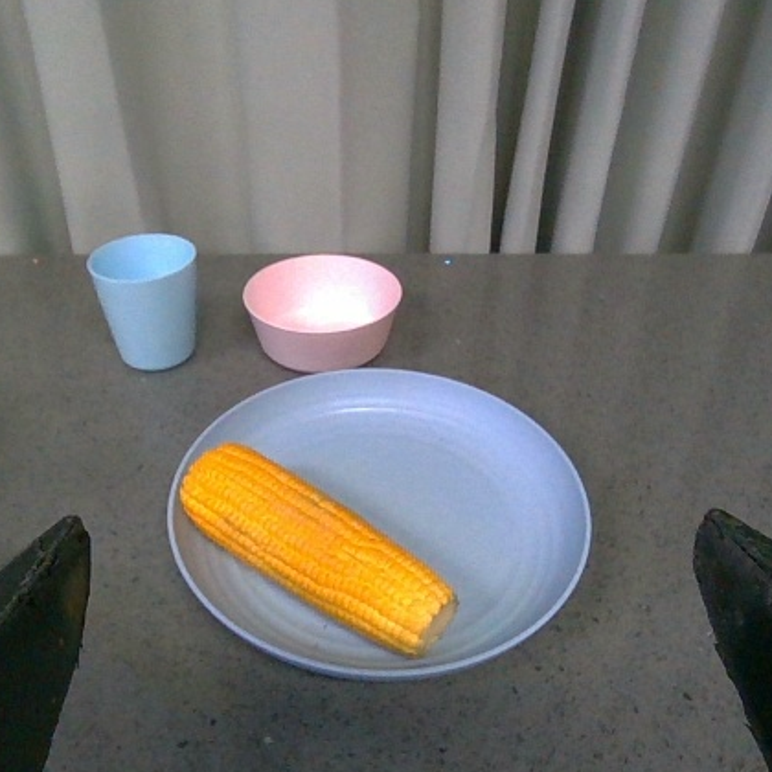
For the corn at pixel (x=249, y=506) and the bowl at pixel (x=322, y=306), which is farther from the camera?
the bowl
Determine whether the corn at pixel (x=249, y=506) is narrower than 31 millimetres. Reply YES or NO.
NO
